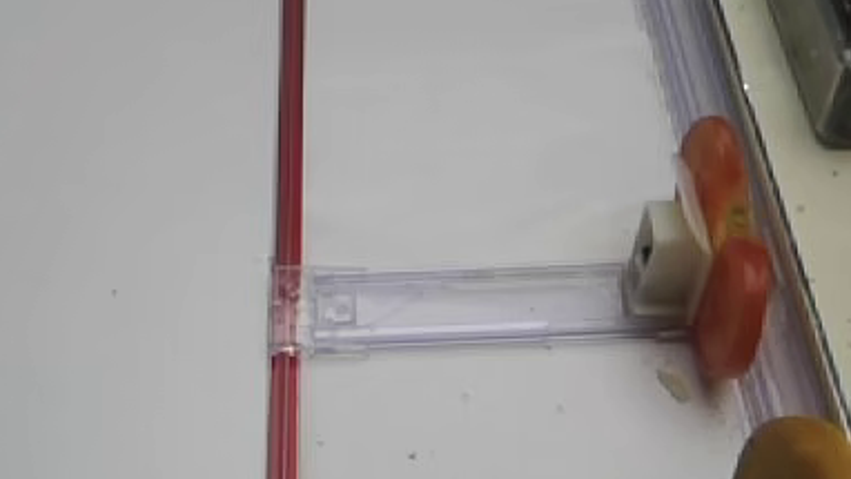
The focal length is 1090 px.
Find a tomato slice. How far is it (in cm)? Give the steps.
Location: (727, 330)
Endpoints: (712, 380), (752, 239)
Apparent size = sqrt((752 - 712)**2 + (380 - 239)**2) = 147 px
Actual size ~ 4.9 cm
Distance from the camera = focal length * actual size / apparent size = 1090 * 4.9 / 147 = 36.3 cm
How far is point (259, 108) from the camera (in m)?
0.467
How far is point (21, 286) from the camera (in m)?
0.417
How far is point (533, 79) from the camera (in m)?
0.475
